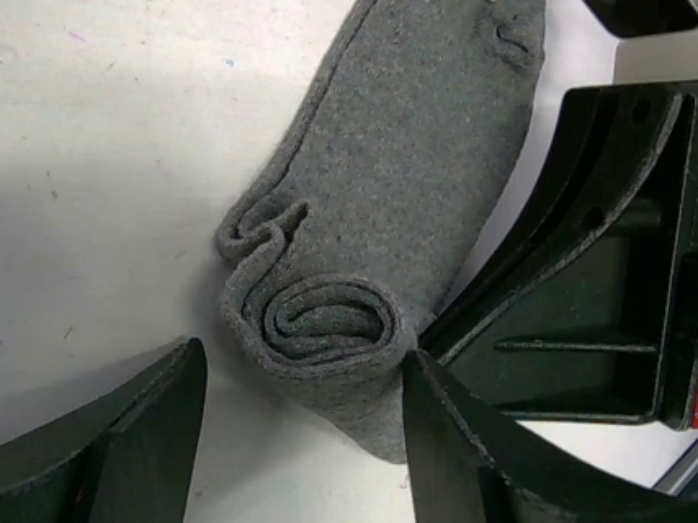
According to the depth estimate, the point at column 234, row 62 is 6.1 inches from the camera.
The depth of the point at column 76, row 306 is 5.1 inches.
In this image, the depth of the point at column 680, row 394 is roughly 7.5 inches.
